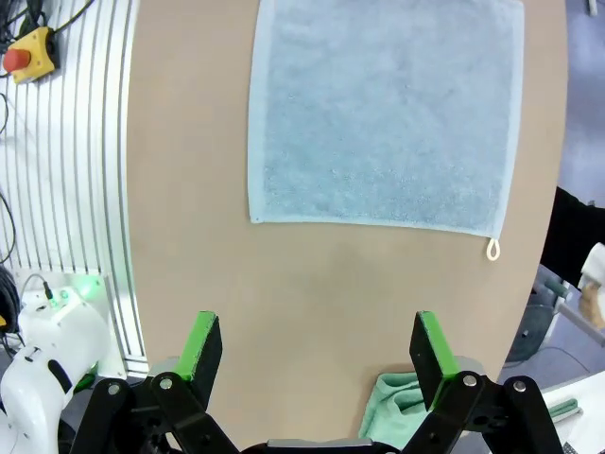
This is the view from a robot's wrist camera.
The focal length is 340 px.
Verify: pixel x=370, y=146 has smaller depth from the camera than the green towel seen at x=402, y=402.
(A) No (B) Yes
(B) Yes
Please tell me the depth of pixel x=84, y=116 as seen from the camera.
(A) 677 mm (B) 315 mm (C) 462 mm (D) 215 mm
(C) 462 mm
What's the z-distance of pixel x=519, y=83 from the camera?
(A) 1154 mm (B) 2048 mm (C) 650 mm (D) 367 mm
(D) 367 mm
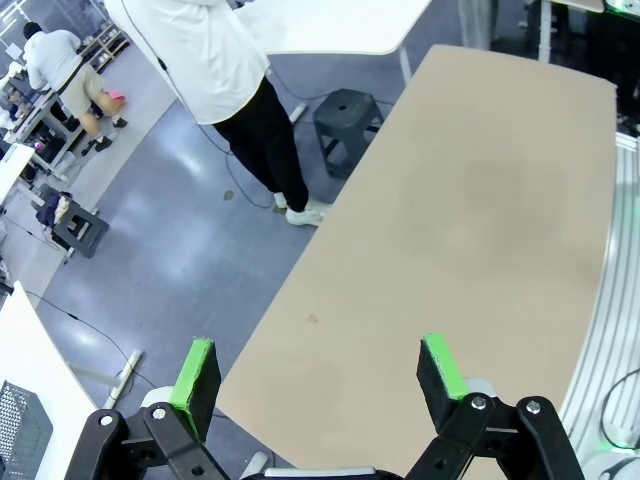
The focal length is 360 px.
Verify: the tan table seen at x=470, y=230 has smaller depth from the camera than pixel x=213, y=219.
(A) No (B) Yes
(B) Yes
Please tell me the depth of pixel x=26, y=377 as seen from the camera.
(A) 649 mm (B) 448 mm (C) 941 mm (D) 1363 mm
(C) 941 mm
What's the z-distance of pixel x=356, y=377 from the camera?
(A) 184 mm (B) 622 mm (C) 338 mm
(B) 622 mm
